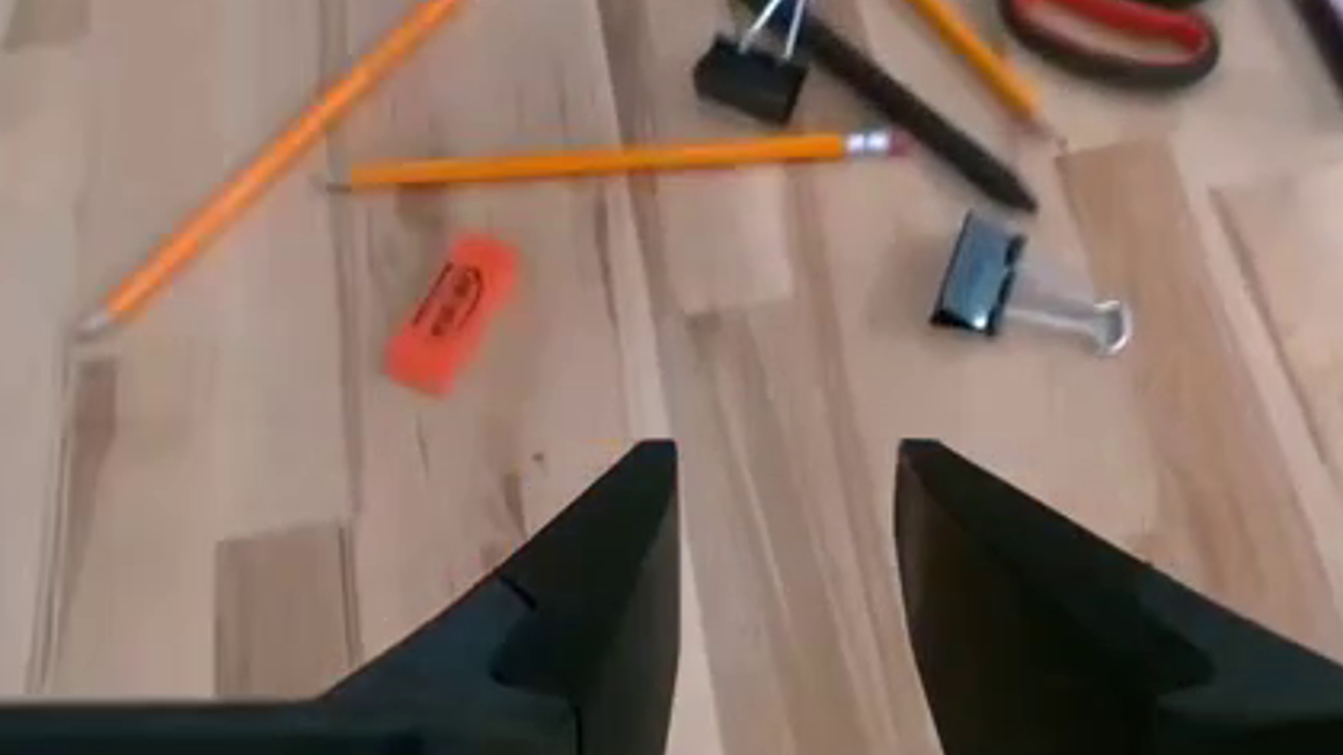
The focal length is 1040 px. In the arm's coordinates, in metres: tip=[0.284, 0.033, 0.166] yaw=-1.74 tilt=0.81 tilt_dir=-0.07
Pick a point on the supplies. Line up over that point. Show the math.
Supplies: pixel (976, 276)
Spot straight below the gripper: (813, 664)
Offset right in the image ≈ 0.050 m
Offset up in the image ≈ 0.104 m
Image right, in the arm's axes = (cos(yaw), sin(yaw)) = (cos(-1.74), sin(-1.74)) = (-0.168, -0.986)
Image up, in the arm's axes = (-sin(yaw), cos(yaw)) = (0.986, -0.168)
Move = offset right × image right + offset up × image up = 0.050 × (-0.168, -0.986) + 0.104 × (0.986, -0.168) = (0.094, -0.067) m
Goal = tip + move = (0.284, 0.033) + (0.094, -0.067) = (0.378, -0.034) m
Distance to move = √(0.094² + (-0.067)²) = 0.115 m
Already lined up (within 0.02 m)? 0.115 ≥ 0.02, so no
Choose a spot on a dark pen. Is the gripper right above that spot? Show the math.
Dark pen: pixel (893, 107)
Spot straight below the gripper: (813, 664)
Offset right in the image ≈ 0.031 m
Offset up in the image ≈ 0.166 m
Image right, in the arm's axes = (cos(yaw), sin(yaw)) = (cos(-1.74), sin(-1.74)) = (-0.168, -0.986)
Image up, in the arm's axes = (-sin(yaw), cos(yaw)) = (0.986, -0.168)
Move = offset right × image right + offset up × image up = 0.031 × (-0.168, -0.986) + 0.166 × (0.986, -0.168) = (0.158, -0.058) m
Goal = tip + move = (0.284, 0.033) + (0.158, -0.058) = (0.442, -0.025) m
Distance to move = √(0.158² + (-0.058)²) = 0.168 m
Lined up (within 0.02 m)? 0.168 ≥ 0.02, so no
